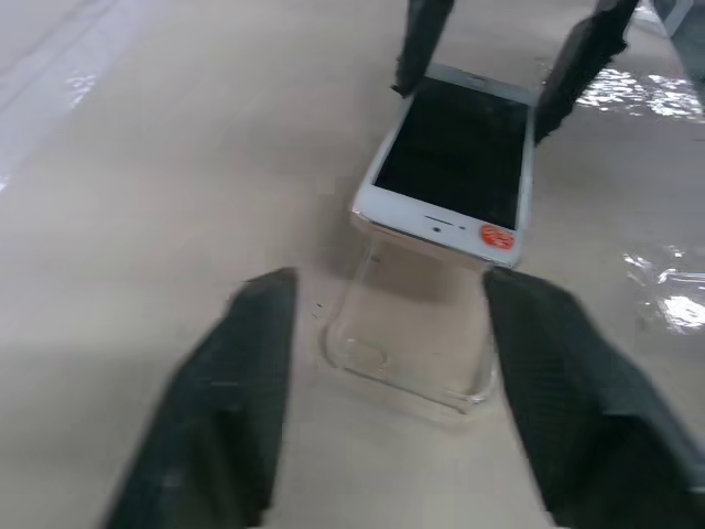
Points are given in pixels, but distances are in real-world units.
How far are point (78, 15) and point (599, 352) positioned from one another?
34.2 centimetres

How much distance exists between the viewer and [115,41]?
10.06 inches

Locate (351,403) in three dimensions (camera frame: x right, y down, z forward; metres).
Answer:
(0.000, 0.044, 0.137)

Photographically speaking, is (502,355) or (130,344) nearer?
(502,355)

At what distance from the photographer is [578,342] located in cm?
6.9

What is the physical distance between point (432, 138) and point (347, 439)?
0.383 ft

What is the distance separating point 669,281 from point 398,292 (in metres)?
0.111

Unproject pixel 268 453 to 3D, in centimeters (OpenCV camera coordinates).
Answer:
(-1.4, 3.1, 7.1)

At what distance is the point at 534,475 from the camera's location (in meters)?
0.077

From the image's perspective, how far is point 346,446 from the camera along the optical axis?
126mm

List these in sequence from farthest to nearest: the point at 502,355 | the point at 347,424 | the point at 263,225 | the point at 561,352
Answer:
1. the point at 263,225
2. the point at 347,424
3. the point at 502,355
4. the point at 561,352

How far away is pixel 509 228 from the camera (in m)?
0.147

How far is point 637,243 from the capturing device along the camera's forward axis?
183 millimetres

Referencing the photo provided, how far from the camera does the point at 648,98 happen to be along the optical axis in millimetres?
253

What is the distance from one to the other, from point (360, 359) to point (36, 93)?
0.722ft

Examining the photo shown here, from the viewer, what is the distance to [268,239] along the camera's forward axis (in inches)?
6.76

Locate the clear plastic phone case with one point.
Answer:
(413, 349)

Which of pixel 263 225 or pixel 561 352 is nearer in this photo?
pixel 561 352
